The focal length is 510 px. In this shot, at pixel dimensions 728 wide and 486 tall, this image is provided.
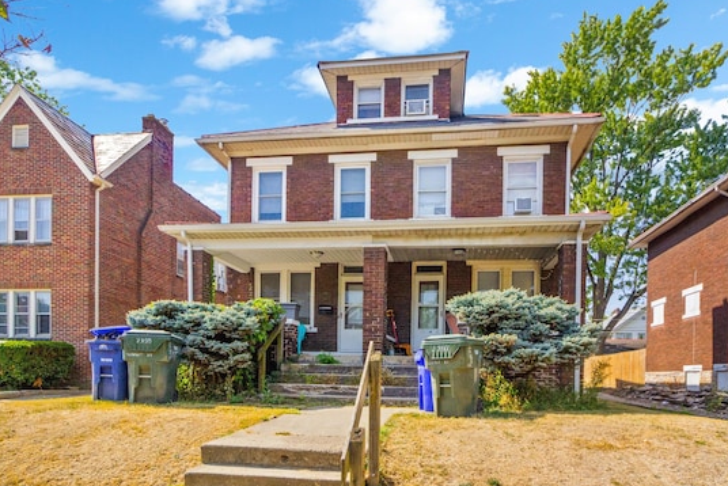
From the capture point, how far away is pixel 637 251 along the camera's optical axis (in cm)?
2298

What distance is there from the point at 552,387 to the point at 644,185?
15985mm

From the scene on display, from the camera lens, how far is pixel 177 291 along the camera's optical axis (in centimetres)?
1975

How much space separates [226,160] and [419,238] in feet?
21.1

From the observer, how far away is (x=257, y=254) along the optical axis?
13.5 meters

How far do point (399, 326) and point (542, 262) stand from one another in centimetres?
424

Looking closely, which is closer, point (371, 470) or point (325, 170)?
point (371, 470)

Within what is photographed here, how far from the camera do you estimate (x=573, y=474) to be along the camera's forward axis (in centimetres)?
514

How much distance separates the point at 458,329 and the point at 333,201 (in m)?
4.86

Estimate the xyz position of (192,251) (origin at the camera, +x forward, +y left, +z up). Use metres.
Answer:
(12.84, 4.24, -0.22)

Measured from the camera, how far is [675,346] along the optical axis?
15.3m

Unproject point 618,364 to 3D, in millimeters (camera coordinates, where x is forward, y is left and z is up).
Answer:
(19813, -10100, -4818)

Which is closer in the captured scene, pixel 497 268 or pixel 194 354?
pixel 194 354

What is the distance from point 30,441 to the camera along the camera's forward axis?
21.6ft

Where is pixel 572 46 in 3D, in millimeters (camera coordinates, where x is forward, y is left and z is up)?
(23224, -9543, 8973)

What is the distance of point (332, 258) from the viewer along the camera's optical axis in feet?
46.3

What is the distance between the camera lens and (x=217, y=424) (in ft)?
22.7

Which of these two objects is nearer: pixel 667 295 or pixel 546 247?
pixel 546 247

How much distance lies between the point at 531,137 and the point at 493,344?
6417mm

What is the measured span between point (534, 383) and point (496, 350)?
3.83 ft

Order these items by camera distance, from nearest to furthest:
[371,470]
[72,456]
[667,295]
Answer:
[371,470] → [72,456] → [667,295]

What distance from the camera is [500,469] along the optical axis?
5.27 m

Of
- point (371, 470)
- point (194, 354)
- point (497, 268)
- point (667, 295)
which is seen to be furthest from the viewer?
point (667, 295)
